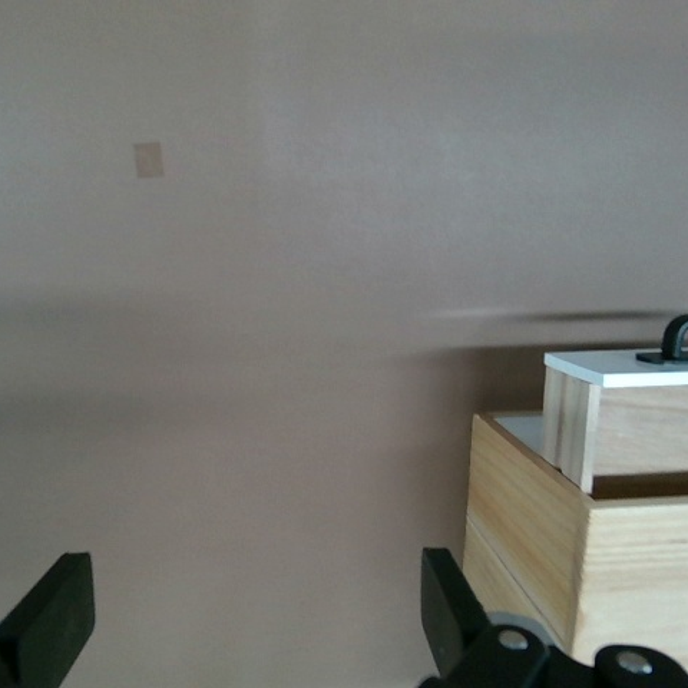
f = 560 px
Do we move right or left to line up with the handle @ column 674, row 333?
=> right
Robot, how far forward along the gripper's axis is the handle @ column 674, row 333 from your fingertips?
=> 24.2 cm
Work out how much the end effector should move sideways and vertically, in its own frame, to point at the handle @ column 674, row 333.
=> right: 28.5 cm, up: 5.4 cm
